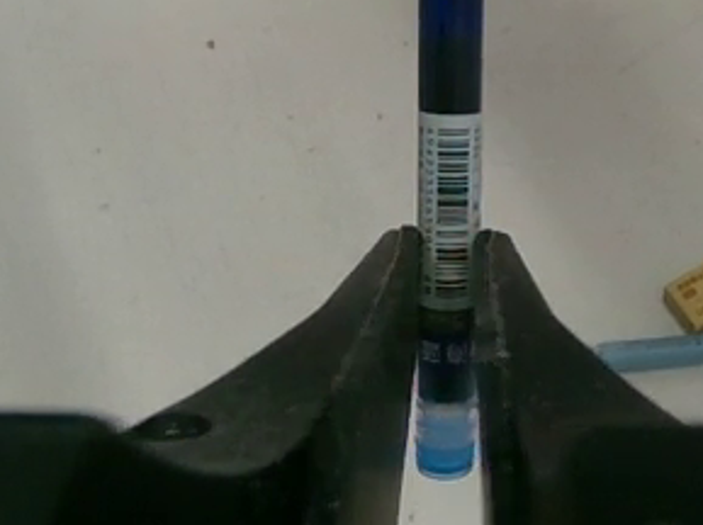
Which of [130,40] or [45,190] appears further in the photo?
[130,40]

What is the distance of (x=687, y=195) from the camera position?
15.60 inches

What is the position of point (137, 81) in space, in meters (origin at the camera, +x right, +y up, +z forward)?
(-0.107, 0.092, 0.493)

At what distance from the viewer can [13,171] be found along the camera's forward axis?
47.5cm

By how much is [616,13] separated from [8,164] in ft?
1.00

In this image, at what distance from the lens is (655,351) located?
13.97 inches

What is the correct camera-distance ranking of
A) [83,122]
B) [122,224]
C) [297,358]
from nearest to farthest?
1. [297,358]
2. [122,224]
3. [83,122]

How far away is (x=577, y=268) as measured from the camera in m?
0.39

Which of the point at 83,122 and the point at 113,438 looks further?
the point at 83,122

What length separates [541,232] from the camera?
402mm

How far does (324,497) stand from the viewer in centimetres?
7.0

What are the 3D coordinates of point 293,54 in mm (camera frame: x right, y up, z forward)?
(-29, 106, 484)

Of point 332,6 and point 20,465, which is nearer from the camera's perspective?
point 20,465

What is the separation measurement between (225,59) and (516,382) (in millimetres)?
426

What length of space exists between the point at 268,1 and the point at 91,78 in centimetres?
9.9

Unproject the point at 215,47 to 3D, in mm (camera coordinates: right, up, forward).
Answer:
(-69, 111, 496)

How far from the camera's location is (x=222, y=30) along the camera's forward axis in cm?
50.2

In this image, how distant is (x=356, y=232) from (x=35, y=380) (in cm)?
14.2

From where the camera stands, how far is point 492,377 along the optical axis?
91mm

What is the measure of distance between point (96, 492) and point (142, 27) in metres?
0.50

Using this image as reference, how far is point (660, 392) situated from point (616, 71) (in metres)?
0.16

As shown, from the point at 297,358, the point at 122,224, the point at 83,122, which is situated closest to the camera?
the point at 297,358

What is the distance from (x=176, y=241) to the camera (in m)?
0.43
